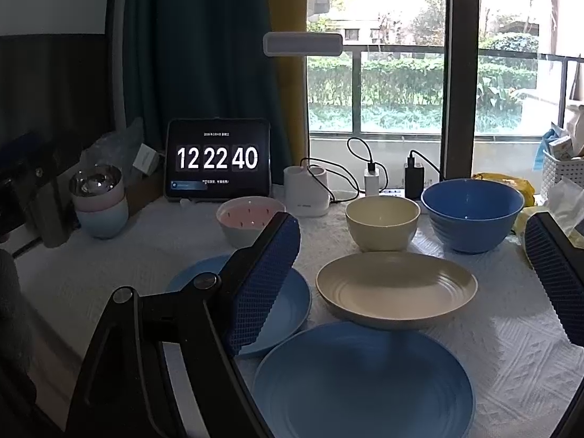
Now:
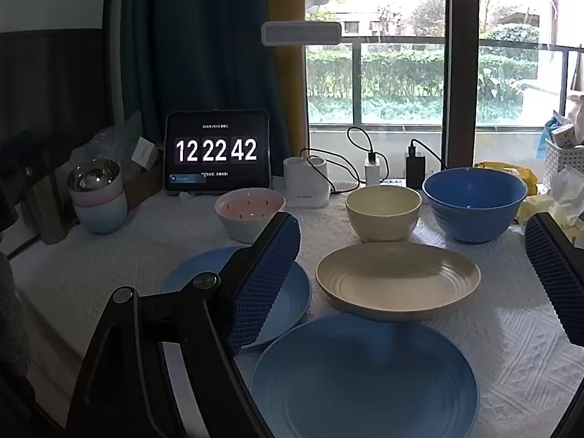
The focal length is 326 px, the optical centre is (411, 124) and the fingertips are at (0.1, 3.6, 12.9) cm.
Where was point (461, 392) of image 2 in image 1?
[457, 398]
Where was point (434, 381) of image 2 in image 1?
[430, 388]
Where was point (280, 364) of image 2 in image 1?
[280, 371]
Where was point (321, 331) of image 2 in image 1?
[320, 338]
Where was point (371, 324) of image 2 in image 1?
[369, 332]
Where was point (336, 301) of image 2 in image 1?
[336, 309]
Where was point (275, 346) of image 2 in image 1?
[274, 353]
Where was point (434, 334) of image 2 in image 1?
[431, 342]
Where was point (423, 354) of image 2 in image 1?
[420, 361]
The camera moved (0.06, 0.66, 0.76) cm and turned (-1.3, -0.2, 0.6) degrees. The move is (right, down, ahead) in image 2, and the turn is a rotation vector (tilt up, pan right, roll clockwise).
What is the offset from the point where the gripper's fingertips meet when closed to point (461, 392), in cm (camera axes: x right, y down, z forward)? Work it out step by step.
In image 1: (457, 398)
Lens distortion: too large to triangulate
Depth ≈ 20.9 cm
Right of the camera ≈ 4.4 cm
Down from the camera ≈ 23.3 cm
Offset = (right, down, depth) - fingertips = (4.4, 23.3, 20.9) - (0.1, 3.6, 12.9) = (4.3, 19.7, 8.0) cm
Is that point where the fingertips would close? no
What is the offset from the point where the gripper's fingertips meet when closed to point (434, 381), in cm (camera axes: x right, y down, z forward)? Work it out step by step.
In image 1: (430, 388)
Lens distortion: too large to triangulate
Depth ≈ 22.8 cm
Right of the camera ≈ 2.1 cm
Down from the camera ≈ 23.5 cm
Offset = (right, down, depth) - fingertips = (2.1, 23.5, 22.8) - (0.1, 3.6, 12.9) = (2.0, 19.9, 9.9) cm
Is that point where the fingertips would close? no
